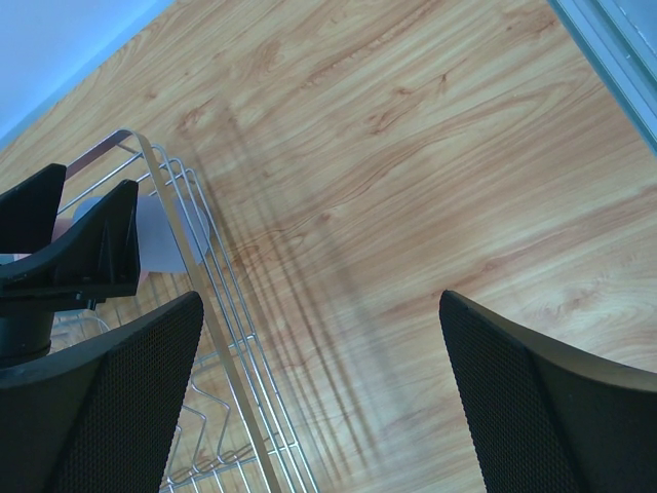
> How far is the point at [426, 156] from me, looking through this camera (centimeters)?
about 36.6 cm
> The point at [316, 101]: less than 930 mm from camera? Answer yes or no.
yes
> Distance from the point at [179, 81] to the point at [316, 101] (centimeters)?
about 18.3 cm
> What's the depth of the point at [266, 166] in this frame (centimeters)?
about 42.3 cm
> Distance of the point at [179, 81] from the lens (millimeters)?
about 470 mm
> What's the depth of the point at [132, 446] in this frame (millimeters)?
about 95 mm
